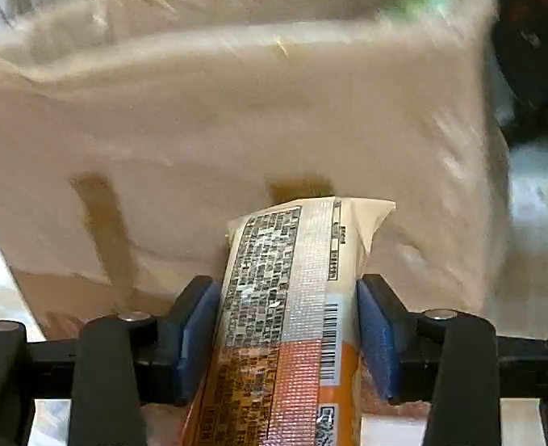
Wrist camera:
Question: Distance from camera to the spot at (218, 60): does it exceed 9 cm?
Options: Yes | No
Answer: Yes

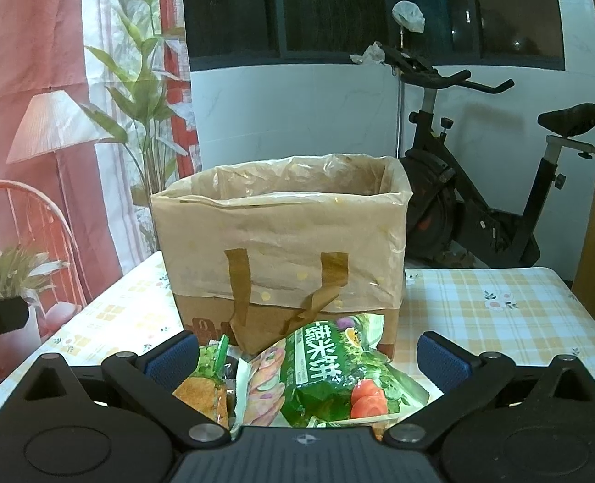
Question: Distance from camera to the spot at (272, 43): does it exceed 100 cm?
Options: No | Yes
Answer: Yes

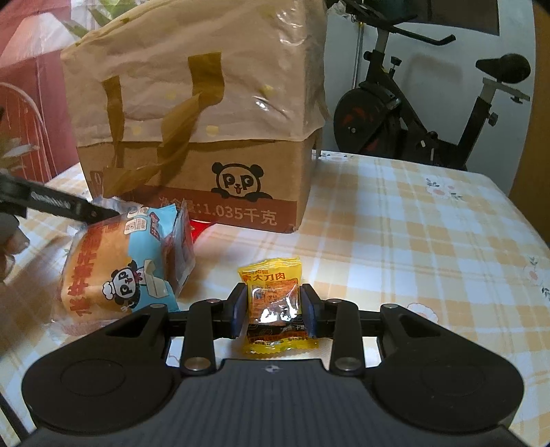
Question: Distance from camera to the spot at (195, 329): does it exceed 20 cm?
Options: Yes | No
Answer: No

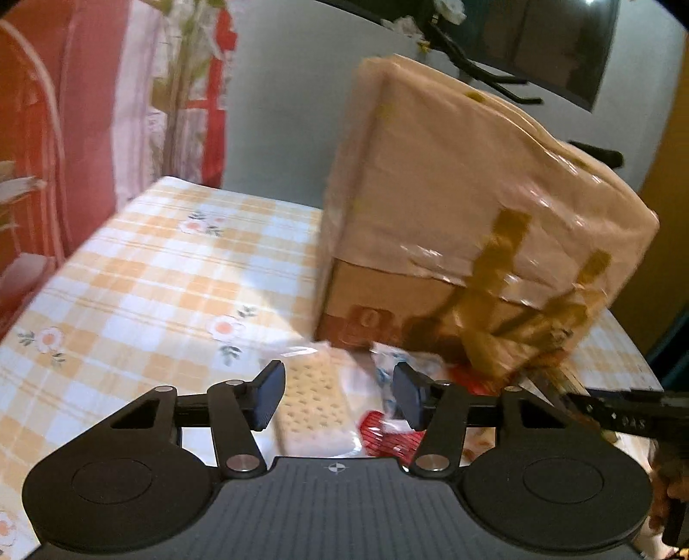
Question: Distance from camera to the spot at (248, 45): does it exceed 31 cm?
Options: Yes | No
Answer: Yes

